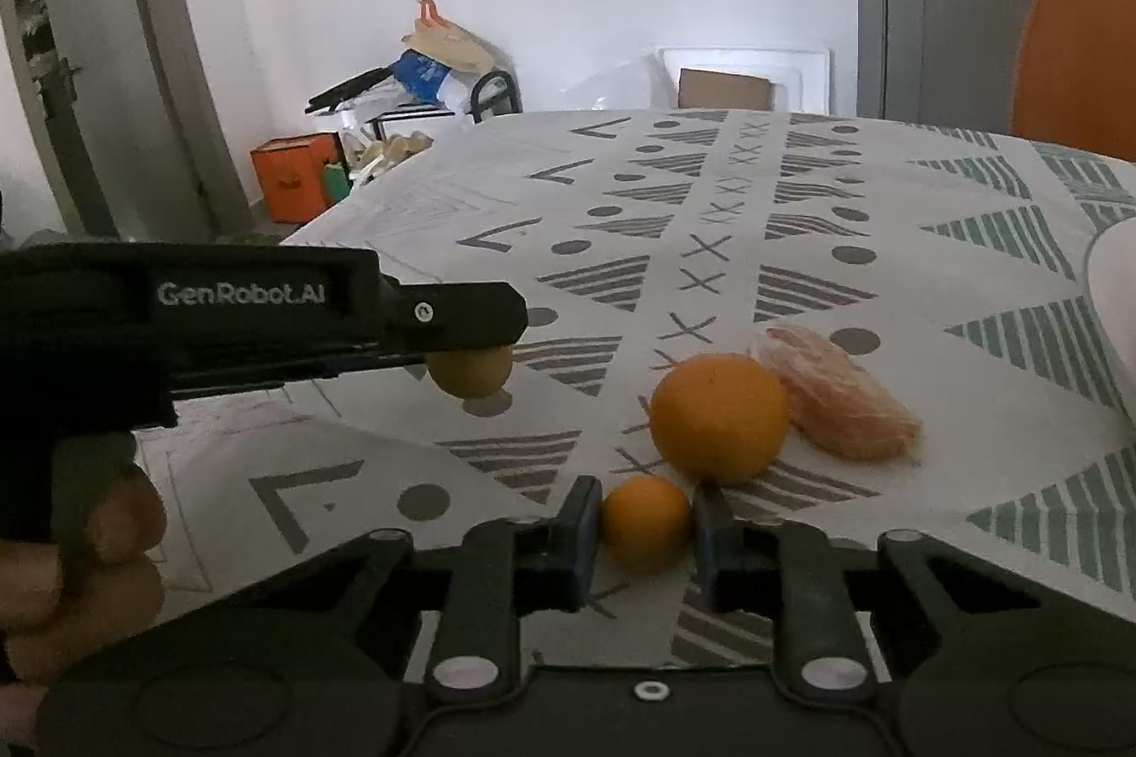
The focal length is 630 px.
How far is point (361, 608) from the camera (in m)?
0.066
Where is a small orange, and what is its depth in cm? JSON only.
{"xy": [647, 523], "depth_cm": 12.0}
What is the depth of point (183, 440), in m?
0.209
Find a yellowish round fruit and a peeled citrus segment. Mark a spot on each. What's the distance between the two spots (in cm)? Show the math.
Yellowish round fruit: pixel (468, 371), depth: about 17.9 cm
Peeled citrus segment: pixel (840, 405), depth: about 17.8 cm
Offset in the image plane: about 10.9 cm
Depth offset = 17.9 - 17.8 = 0.1 cm
Distance = sqrt(offset in the image plane^2 + depth offset^2) = sqrt(10.9^2 + 0.1^2) = 10.9 cm
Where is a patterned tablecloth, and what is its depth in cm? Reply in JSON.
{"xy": [802, 207], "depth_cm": 30.0}
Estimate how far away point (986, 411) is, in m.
0.186
